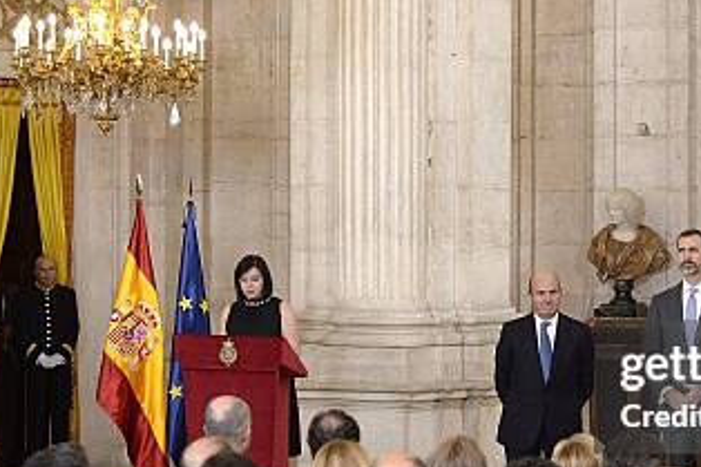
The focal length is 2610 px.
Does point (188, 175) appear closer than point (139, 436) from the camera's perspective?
No

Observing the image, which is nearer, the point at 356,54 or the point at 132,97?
the point at 356,54

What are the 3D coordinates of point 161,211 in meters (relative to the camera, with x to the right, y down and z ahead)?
(-1.35, -0.16, 18.79)

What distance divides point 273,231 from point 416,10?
7448 millimetres

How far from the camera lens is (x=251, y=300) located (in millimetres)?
11391

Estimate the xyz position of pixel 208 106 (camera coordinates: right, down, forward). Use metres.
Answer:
(-1.03, -0.93, 19.07)

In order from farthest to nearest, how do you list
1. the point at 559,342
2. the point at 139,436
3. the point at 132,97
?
1. the point at 132,97
2. the point at 139,436
3. the point at 559,342

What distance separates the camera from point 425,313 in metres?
11.6

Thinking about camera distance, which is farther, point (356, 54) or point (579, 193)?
point (579, 193)

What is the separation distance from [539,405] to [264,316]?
137 centimetres

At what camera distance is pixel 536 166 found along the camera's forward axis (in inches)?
707

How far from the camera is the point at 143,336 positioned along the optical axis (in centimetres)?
1309

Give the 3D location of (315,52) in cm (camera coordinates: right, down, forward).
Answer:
(-16, -82, 1192)

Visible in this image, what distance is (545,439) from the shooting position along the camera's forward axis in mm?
10630

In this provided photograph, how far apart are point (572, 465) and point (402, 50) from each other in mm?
4089

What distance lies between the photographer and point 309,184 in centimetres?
1207

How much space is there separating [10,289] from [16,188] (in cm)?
68

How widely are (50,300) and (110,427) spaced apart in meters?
1.23

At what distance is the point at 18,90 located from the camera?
17638mm

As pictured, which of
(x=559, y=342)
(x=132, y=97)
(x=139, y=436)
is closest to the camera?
(x=559, y=342)

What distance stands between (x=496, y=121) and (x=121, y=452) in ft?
22.4

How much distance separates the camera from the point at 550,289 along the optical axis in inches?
416

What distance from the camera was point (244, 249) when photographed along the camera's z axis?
19.1 m
